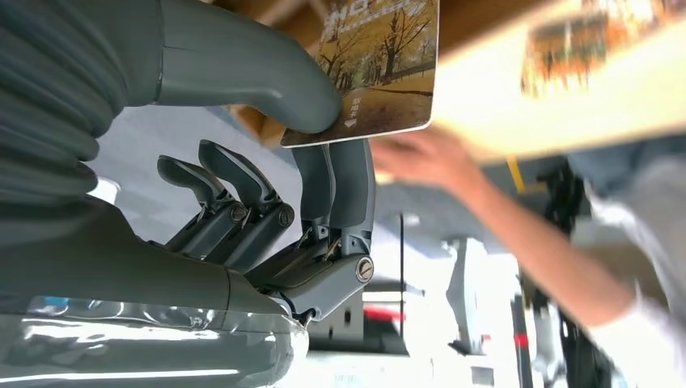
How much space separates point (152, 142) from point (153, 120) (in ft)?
0.546

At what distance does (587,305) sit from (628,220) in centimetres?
34.1

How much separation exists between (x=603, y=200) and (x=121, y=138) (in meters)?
1.731

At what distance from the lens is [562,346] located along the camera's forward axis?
4.070 ft

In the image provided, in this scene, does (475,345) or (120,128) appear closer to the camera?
(120,128)

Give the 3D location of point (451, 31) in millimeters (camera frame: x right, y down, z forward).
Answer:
(48, -73, 151)

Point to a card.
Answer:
(380, 68)

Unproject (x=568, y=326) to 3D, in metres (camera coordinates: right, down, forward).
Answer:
(0.836, 0.475, 1.274)

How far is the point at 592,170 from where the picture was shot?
2.293ft

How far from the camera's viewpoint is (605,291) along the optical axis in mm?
433

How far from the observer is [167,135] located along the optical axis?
1.504m

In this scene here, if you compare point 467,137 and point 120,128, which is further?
point 120,128

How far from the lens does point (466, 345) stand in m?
2.161

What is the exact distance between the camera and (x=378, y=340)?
98.3 centimetres

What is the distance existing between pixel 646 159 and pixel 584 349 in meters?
0.916

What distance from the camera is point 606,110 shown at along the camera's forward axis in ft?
1.199

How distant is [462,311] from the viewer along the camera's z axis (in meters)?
2.230

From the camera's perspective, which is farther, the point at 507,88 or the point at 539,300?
the point at 539,300
